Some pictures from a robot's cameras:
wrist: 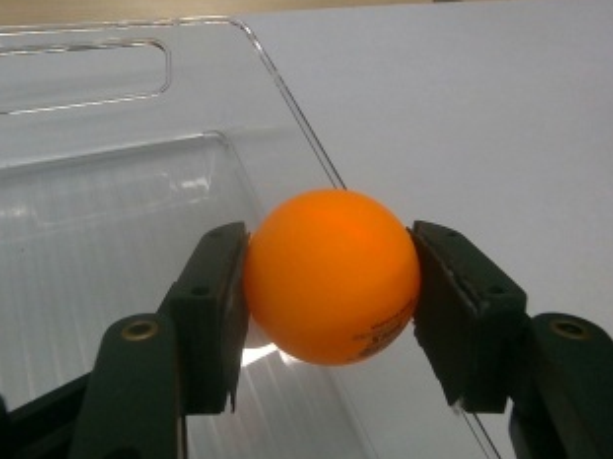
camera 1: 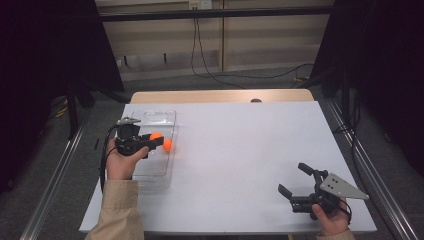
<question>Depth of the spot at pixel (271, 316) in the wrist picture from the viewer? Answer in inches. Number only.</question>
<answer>3.4</answer>
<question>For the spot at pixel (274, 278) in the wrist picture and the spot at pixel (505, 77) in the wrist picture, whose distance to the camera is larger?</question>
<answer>spot at pixel (505, 77) in the wrist picture</answer>
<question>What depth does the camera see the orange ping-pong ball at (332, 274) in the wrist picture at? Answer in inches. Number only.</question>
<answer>3.1</answer>
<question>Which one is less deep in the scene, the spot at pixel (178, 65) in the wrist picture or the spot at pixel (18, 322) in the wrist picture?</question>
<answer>spot at pixel (18, 322) in the wrist picture</answer>
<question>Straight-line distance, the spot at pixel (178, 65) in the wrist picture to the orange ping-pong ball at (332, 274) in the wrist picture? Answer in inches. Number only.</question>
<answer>10.0</answer>
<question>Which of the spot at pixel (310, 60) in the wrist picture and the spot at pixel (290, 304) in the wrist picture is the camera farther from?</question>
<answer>spot at pixel (310, 60) in the wrist picture</answer>
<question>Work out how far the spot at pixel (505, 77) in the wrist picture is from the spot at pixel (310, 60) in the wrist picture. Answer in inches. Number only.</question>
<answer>7.0</answer>
